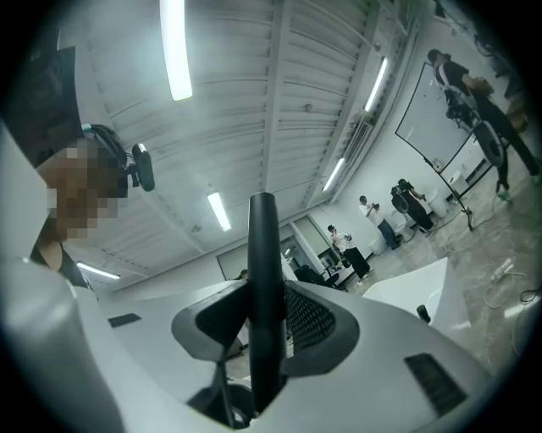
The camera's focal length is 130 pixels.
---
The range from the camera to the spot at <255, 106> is 1.32 metres.
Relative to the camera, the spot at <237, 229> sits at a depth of 3.44 metres.
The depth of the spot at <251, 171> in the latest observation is 2.17 metres.
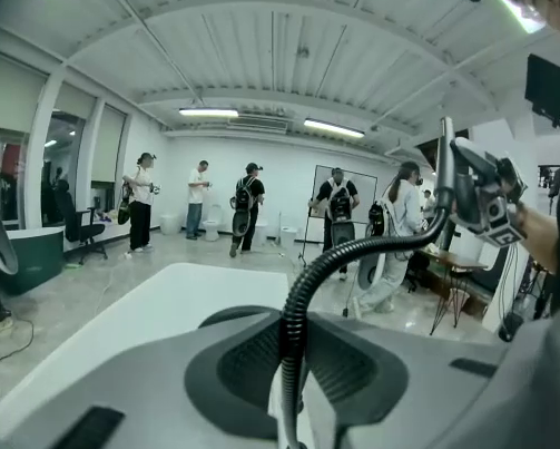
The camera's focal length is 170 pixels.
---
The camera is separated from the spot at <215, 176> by 3.92 metres.
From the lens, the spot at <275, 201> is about 4.06 metres away.
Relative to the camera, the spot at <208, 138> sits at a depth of 3.81 metres.
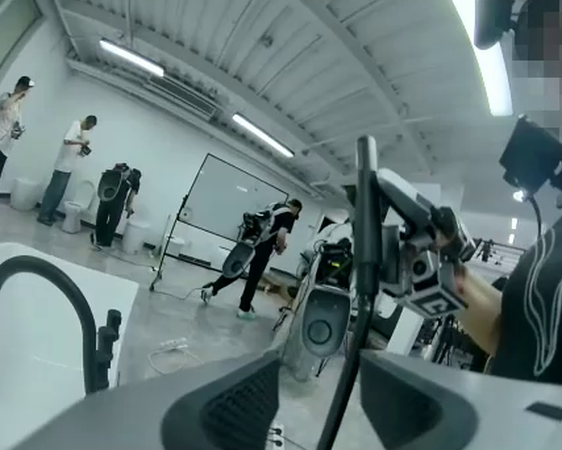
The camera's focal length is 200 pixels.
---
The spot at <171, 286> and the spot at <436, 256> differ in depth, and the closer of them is the spot at <436, 256>.
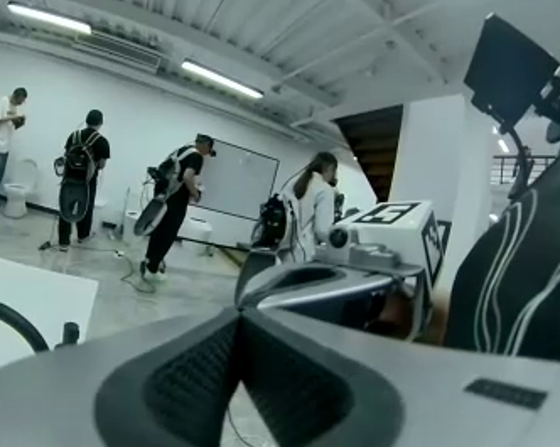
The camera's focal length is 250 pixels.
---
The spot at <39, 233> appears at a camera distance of 2.18 metres.
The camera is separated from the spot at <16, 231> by 1.94 metres.
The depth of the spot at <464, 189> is 1.92 metres.
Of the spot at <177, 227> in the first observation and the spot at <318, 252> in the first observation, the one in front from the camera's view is the spot at <177, 227> in the first observation.
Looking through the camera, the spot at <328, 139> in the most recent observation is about 4.63 metres away.
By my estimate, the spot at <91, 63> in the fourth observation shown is 2.56 metres from the camera.
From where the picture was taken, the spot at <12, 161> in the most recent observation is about 2.43 metres away.
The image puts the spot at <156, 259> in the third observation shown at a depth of 3.04 metres.
